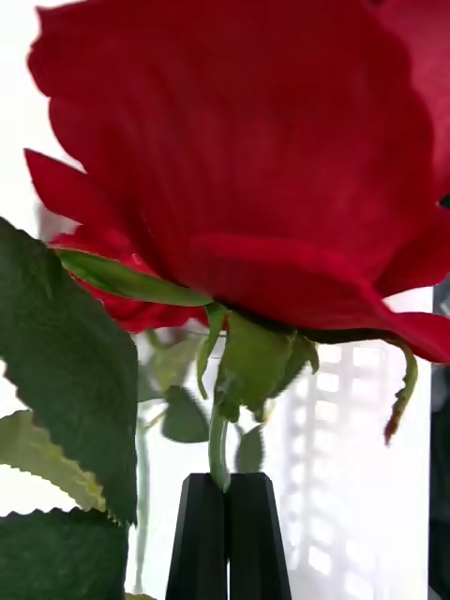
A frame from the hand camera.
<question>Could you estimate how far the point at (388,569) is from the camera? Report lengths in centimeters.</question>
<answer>roughly 26.3 cm</answer>
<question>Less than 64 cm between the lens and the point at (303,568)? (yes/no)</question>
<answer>yes</answer>
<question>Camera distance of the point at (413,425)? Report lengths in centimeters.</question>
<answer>roughly 25.8 cm</answer>
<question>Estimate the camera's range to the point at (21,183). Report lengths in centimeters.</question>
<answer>roughly 25.4 cm</answer>
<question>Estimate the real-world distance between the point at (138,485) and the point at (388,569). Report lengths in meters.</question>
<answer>roughly 0.191 m</answer>
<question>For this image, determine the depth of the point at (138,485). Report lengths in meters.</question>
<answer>roughly 0.267 m</answer>
